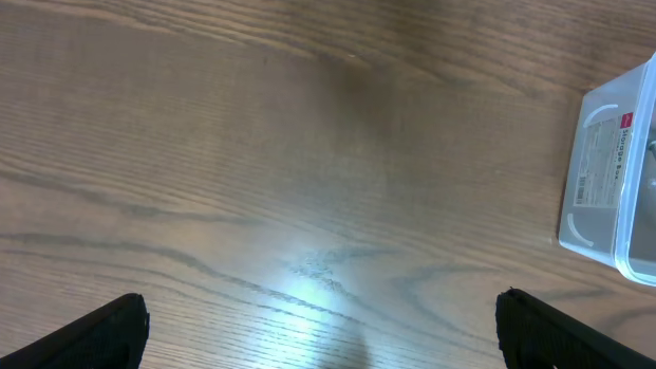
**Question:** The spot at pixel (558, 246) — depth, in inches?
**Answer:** 14 in

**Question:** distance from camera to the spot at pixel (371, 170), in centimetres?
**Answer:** 36 cm

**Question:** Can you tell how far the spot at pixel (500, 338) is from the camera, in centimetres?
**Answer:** 9 cm

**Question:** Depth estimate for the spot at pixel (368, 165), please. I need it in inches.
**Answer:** 14 in

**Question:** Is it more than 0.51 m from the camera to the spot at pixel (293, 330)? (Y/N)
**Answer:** N

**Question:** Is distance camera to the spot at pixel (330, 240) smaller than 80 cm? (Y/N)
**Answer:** Y

